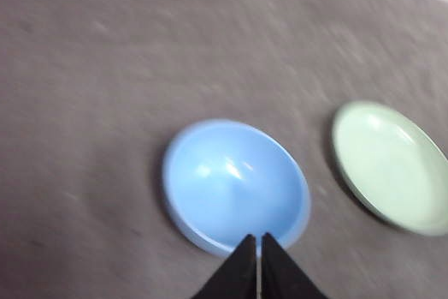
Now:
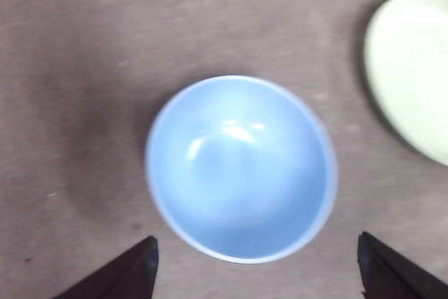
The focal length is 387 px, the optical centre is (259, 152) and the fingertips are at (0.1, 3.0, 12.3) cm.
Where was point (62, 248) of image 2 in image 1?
[72, 241]
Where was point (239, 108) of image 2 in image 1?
[238, 151]
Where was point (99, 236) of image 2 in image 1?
[106, 235]
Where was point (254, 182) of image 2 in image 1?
[239, 210]
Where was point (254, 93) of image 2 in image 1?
[251, 140]
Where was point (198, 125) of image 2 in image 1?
[205, 159]
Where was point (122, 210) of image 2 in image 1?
[129, 220]
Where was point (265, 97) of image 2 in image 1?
[259, 144]
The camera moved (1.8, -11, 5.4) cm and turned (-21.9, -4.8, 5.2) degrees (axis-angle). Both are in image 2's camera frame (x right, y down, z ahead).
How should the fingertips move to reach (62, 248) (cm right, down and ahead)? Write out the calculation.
Same point in image 1: (72, 241)
Lens distortion: small
Without the rotation = (72, 241) rotated by (21.9, 4.8, -5.2) degrees = (116, 105)
Parallax in y = 105 − 248 = -143 px
Pixels from centre = 105 − 152 = -47 px
Depth = (focal length × move down − pixels from centre × move ahead) / parallax = (387 × (-11) − (-47) × 5.4) / (-143) = (-4257 − (-253.8)) / (-143) = -4003.2 / (-143) = 28.0 cm
Right of the camera ≈ -14.1 cm
Down from the camera ≈ 6.9 cm
Offset = (right, down, depth) − fingertips = (-14.1, 6.9, 28.0) − (0.1, 3.0, 12.3) = (-14.2, 3.9, 15.7) cm
If I closed now, would that point be between the fingertips? no
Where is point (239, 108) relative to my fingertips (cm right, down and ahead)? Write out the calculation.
Same point in image 1: (238, 151)
Lens distortion: small
Without the rotation = (238, 151) rotated by (21.9, 4.8, -5.2) degrees = (263, -4)
Parallax in y = -4 − 108 = -112 px
Pixels from centre = -4 − 152 = -156 px
Depth = (focal length × move down − pixels from centre × move ahead) / parallax = (387 × (-11) − (-156) × 5.4) / (-112) = (-4257 − (-842.4)) / (-112) = -3414.6 / (-112) = 30.5 cm
Right of the camera = (x − centre x) × depth / focal length = (239 − 259) × 30.5 / 387 = -1.6 cm
Down from the camera = (y − centre y) × depth / focal length = (108 − 152) × 30.5 / 387 = -3.5 cm
Offset = (right, down, depth) − fingertips = (-1.6, -3.5, 30.5) − (0.1, 3.0, 12.3) = (-1.7, -6.5, 18.2) cm
If I closed now, would that point be between the fingertips? no
